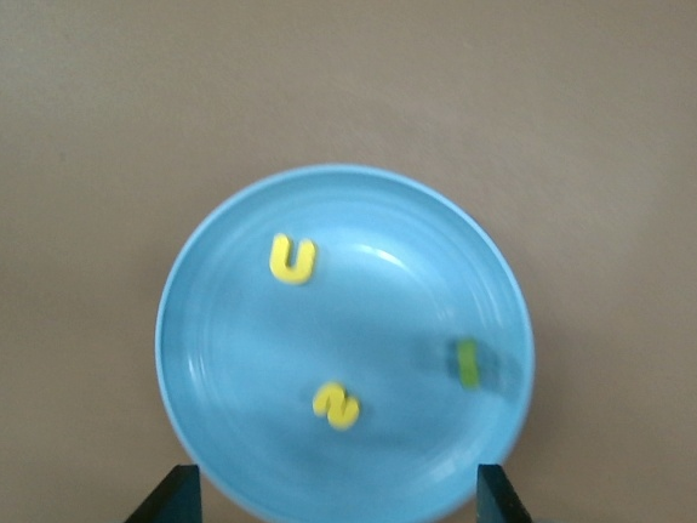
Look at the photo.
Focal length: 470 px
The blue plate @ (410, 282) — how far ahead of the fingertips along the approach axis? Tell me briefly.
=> Around 10 cm forward.
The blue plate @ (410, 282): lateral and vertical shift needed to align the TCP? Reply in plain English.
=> Needs 3 cm to the right and 6 cm up to point at the blue plate @ (410, 282).
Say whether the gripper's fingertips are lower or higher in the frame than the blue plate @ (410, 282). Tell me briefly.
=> The gripper's fingertips are lower in the frame.
